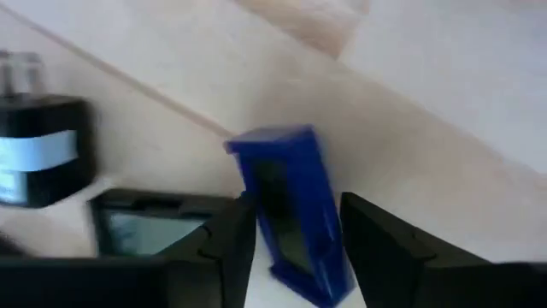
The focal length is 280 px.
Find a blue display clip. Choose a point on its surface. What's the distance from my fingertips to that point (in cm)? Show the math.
Where the fingertips would meet: at (300, 202), depth ~ 10.9 cm
Blue display clip: at (276, 151), depth ~ 8.9 cm
Ahead = object depth - fingertip depth = 8.9 - 10.9 = -2.0 cm
Right of the fingertips ~ -1.0 cm
Down from the fingertips ~ -2.0 cm
Straight-line distance = sqrt(ahead**2 + right**2 + down**2) = sqrt((-2.0)**2 + (-1.0)**2 + (-2.0)**2) = 3.0 cm
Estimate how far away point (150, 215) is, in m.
0.12
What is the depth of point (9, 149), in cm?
10.5
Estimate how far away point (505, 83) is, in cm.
9.5
